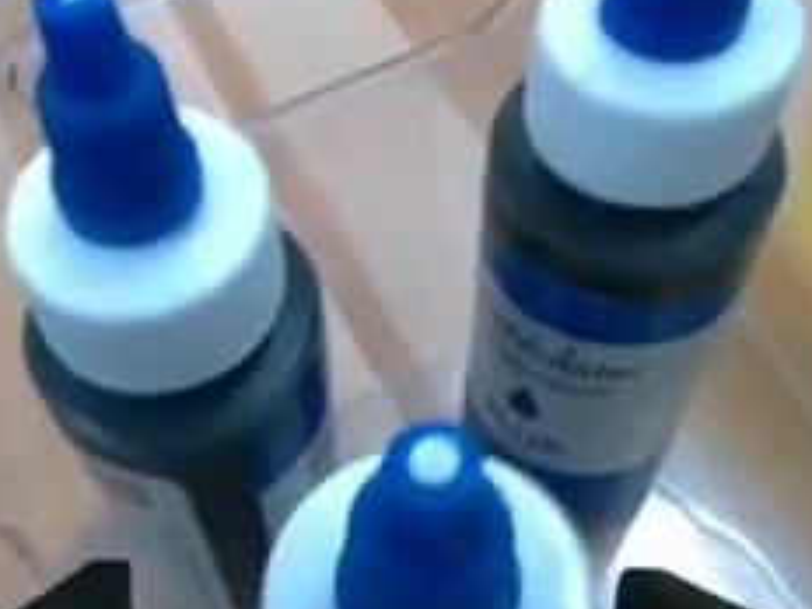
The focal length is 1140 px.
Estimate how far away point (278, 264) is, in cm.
11.5
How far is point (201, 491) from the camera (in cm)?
12.9
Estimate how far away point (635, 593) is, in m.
0.10
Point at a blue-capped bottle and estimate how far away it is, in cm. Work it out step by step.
Position in the image: (631, 190)
Opposite edges: (516, 91), (780, 196)
Size in the image = √((780 − 516)² + (196 − 91)²) = 284 px
True size ≈ 3.2 cm
Depth = focal length × true size / size in the image = 1140 × 3.2 / 284 = 12.8 cm
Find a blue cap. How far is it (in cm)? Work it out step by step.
Position in the image: (124, 155)
Opposite edges: (39, 118), (170, 92)
Size in the image = √((170 − 39)² + (118 − 92)²) = 134 px
True size ≈ 1.1 cm
Depth = focal length × true size / size in the image = 1140 × 1.1 / 134 = 9.4 cm
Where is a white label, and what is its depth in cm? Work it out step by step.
Position in the image: (575, 400)
Opposite edges: (470, 362), (682, 407)
Size in the image = √((682 − 470)² + (407 − 362)²) = 217 px
True size ≈ 3.0 cm
Depth = focal length × true size / size in the image = 1140 × 3.0 / 217 = 15.8 cm
